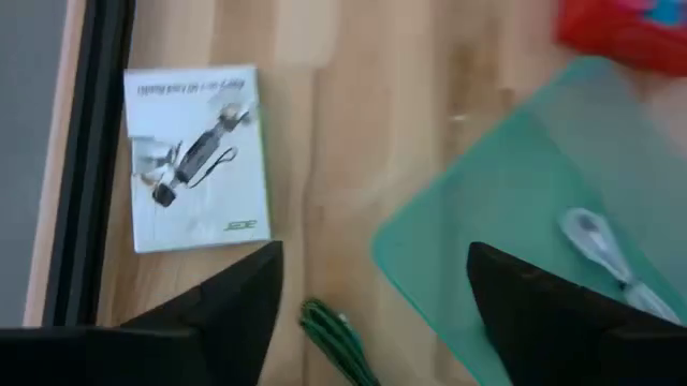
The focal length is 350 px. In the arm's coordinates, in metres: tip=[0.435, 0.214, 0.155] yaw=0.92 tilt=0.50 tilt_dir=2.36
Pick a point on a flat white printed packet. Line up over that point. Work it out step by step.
Flat white printed packet: at (193, 161)
Going straight down, the gripper lands at: (349, 250)
Offset right in the image ≈ -0.099 m
Offset up in the image ≈ 0.055 m
Image right, in the arm's axes = (cos(yaw), sin(yaw)) = (cos(0.92), sin(0.92)) = (0.606, 0.796)
Image up, in the arm's axes = (-sin(yaw), cos(yaw)) = (-0.796, 0.606)
Move = offset right · image right + offset up · image up = -0.099 · (0.606, 0.796) + 0.055 · (-0.796, 0.606) = (-0.104, -0.045) m
New position = tip + move = (0.435, 0.214) + (-0.104, -0.045) = (0.331, 0.169) m
Distance to move = √((-0.104)² + (-0.045)²) = 0.113 m
Lined up already (within 0.02 m)? 0.113 ≥ 0.02, so no
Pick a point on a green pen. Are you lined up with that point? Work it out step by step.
Green pen: at (335, 341)
Going straight down, the gripper lands at: (349, 250)
Offset right in the image ≈ -0.010 m
Offset up in the image ≈ -0.059 m
Image right, in the arm's axes = (cos(yaw), sin(yaw)) = (cos(0.92), sin(0.92)) = (0.606, 0.796)
Image up, in the arm's axes = (-sin(yaw), cos(yaw)) = (-0.796, 0.606)
Move = offset right · image right + offset up · image up = -0.010 · (0.606, 0.796) + (-0.059) · (-0.796, 0.606) = (0.041, -0.044) m
New position = tip + move = (0.435, 0.214) + (0.041, -0.044) = (0.476, 0.170) m
Distance to move = √(0.041² + (-0.044)²) = 0.060 m
Lined up (within 0.02 m)? 0.060 ≥ 0.02, so no
